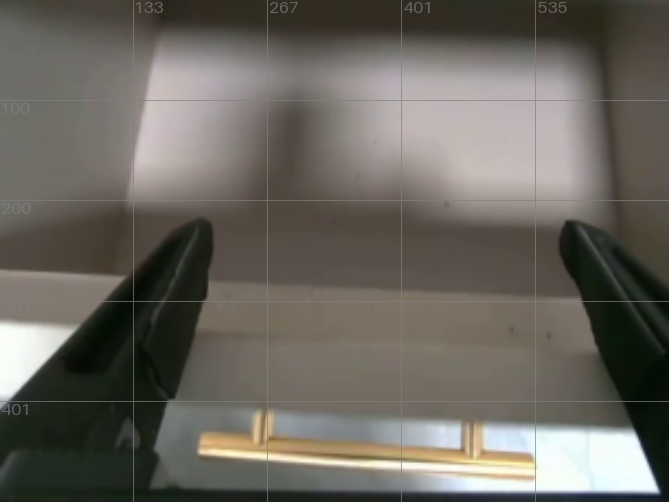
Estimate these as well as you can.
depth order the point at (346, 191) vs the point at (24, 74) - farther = the point at (346, 191)
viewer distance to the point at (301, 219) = 301 millimetres
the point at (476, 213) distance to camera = 297 millimetres
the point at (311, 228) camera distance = 299 millimetres
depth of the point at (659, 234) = 251 millimetres
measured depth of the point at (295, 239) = 299 millimetres
